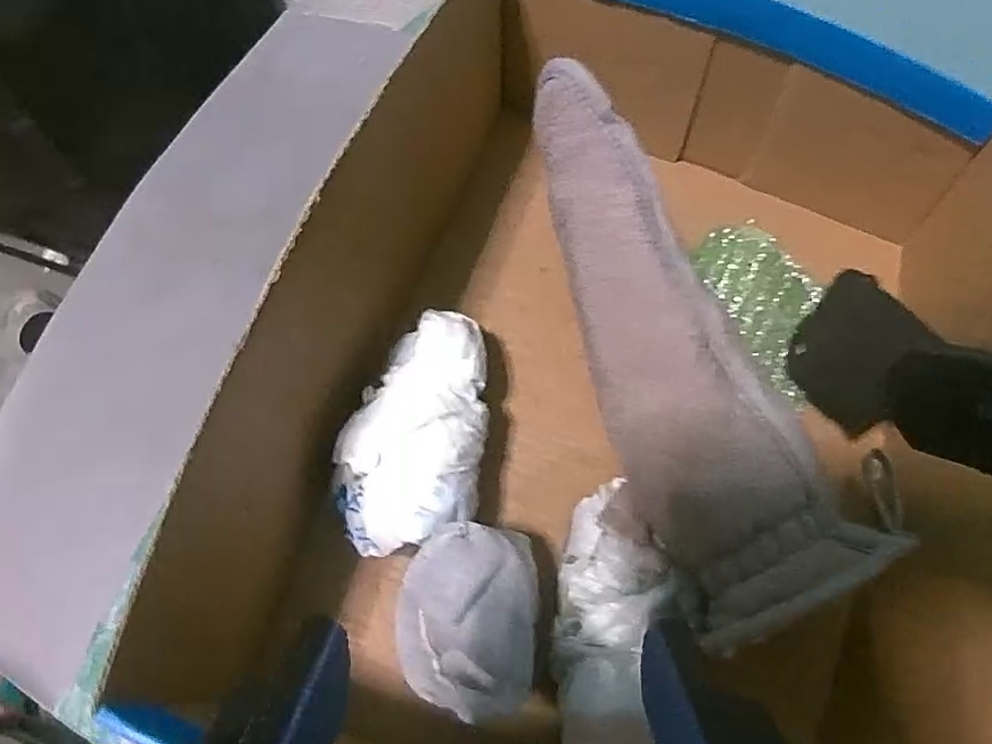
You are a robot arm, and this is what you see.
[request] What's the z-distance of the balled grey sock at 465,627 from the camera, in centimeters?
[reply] Somewhere near 20.7 centimeters.
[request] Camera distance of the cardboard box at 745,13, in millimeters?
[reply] The cardboard box at 745,13 sits about 220 millimeters away.
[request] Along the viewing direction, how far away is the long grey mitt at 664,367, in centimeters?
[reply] Depth: 19.4 centimeters.
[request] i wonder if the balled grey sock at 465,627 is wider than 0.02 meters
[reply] yes
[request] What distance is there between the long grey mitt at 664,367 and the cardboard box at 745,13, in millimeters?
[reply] roughly 157 millimeters
